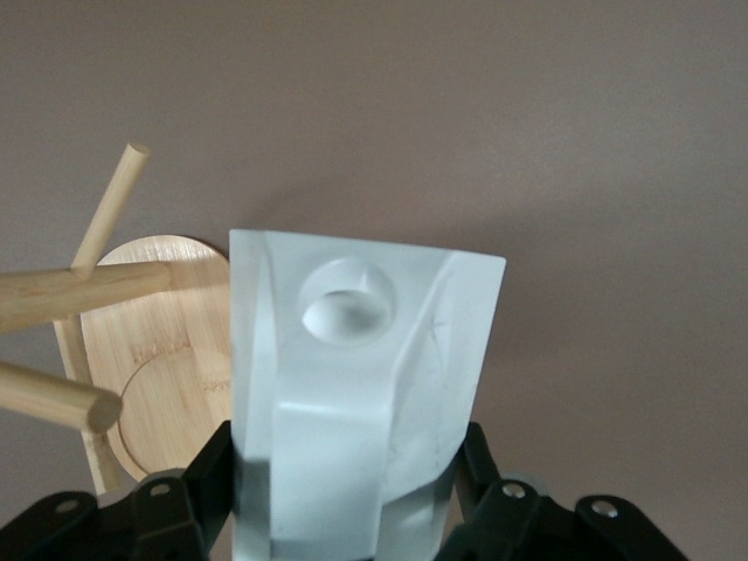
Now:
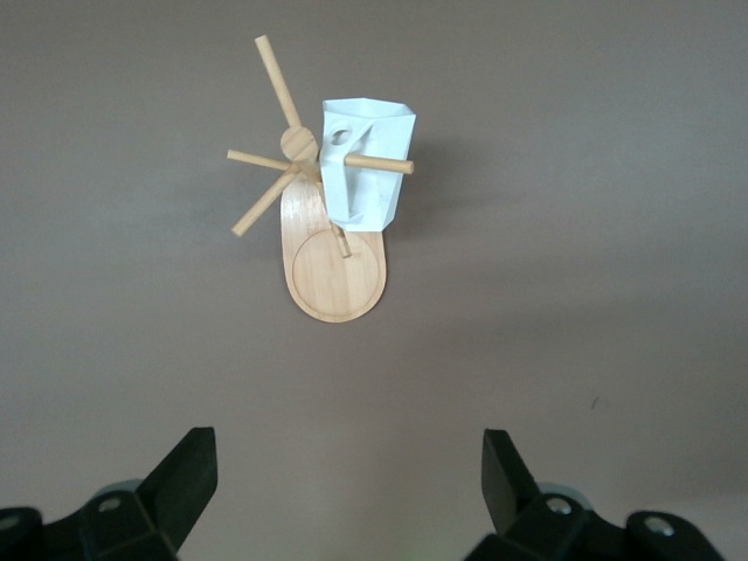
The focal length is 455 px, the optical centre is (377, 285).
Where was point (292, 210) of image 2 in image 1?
[103, 324]
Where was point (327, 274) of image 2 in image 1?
[180, 420]
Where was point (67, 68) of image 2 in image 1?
out of view
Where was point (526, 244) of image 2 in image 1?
[495, 329]
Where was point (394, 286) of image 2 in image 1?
hidden
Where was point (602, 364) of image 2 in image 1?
[626, 487]
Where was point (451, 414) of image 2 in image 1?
out of view
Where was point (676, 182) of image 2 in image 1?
[701, 209]
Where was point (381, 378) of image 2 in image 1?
out of view
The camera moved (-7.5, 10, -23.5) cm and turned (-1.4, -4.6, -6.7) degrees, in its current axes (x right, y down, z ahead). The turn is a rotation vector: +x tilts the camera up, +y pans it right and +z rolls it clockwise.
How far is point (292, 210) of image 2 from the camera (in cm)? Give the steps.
In image 1: (103, 324)
Lens distortion: small
Corrected for the turn = (103, 324) rotated by (1.4, 4.6, 6.7) degrees = (149, 283)
Shift in x = 149 - 292 = -143 px
Pixels from centre = 149 - 377 = -228 px
Depth = (focal length · move right - pixels from centre · move ahead) / shift = (455 · (-7.5) - (-228) · (-23.5)) / (-143) = (-3412.5 - 5358) / (-143) = -8770.5 / (-143) = 61.3 cm
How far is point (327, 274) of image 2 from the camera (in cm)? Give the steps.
In image 1: (180, 420)
Lens distortion: small
Corrected for the turn = (180, 420) rotated by (1.4, 4.6, 6.7) degrees = (210, 383)
Shift in x = 210 - 327 = -117 px
Pixels from centre = 210 - 377 = -167 px
Depth = (focal length · move right - pixels from centre · move ahead) / shift = (455 · (-7.5) - (-167) · (-23.5)) / (-117) = (-3412.5 - 3924.5) / (-117) = -7337 / (-117) = 62.7 cm
